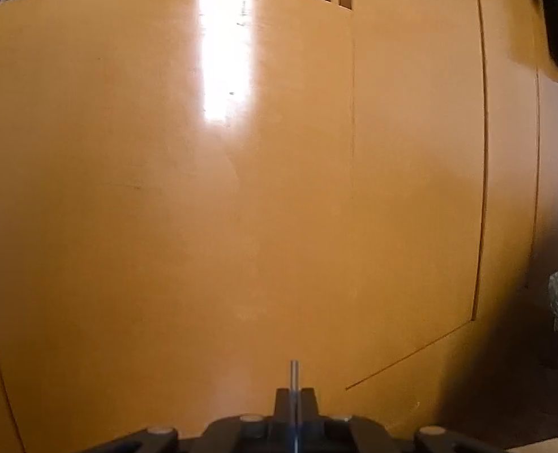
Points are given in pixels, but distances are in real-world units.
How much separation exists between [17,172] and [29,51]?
0.127 meters

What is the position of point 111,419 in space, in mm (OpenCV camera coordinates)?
(-192, 210, 415)

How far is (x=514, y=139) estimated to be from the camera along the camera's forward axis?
2.983 feet

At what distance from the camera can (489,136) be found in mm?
804

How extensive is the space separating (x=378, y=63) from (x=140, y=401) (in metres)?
0.527

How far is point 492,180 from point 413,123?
1.083 ft

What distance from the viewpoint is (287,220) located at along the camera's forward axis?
0.484 m

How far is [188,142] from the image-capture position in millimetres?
411

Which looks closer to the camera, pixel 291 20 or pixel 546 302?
pixel 291 20

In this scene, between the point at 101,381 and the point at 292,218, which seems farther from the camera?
the point at 292,218

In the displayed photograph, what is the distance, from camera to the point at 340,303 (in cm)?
54.6

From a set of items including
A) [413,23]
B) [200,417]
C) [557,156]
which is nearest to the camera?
[200,417]

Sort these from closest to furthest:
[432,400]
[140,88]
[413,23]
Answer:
1. [140,88]
2. [413,23]
3. [432,400]

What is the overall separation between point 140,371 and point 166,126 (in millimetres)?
253

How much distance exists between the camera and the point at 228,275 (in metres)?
0.448

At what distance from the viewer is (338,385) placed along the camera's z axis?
1.837 ft

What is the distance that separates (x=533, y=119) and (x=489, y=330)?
609 millimetres

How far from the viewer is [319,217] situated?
20.18 inches

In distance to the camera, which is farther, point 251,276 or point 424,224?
point 424,224

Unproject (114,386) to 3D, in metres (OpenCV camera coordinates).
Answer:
(-0.180, 0.167, 0.411)

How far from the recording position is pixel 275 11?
1.445 feet

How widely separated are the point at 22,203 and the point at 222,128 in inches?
8.69

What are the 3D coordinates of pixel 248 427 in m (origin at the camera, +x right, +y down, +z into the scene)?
(-0.008, 0.051, 0.100)
